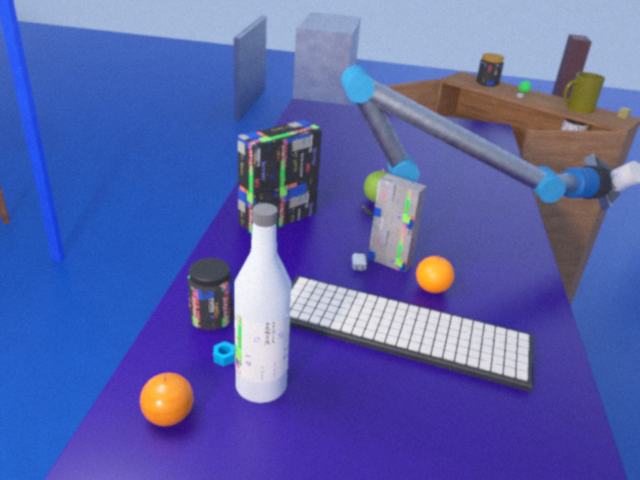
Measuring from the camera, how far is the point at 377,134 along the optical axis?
1.107 metres

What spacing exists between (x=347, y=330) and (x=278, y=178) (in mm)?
386

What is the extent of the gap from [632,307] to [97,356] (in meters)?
2.075

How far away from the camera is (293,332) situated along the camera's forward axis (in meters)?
0.981

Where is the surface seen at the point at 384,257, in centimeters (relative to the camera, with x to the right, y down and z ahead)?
(12.9, 3.5, 116.3)

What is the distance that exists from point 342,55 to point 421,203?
2.691 metres

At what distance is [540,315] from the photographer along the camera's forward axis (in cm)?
106.6

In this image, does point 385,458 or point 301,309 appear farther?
point 301,309

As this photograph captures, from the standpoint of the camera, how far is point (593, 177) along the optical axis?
1168 millimetres

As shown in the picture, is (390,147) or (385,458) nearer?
(385,458)

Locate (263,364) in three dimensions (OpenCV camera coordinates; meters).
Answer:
(-0.078, 0.173, 0.807)

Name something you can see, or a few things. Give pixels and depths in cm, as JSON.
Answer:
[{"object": "keyboard", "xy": [414, 332], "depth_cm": 97.6}, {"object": "box", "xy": [279, 171], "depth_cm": 119.4}]

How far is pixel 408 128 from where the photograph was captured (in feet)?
5.995

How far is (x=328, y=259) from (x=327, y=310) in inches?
7.26

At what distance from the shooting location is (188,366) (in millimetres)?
898

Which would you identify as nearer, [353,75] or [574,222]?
[353,75]

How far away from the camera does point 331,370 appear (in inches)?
35.88

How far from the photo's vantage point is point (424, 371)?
3.030 ft
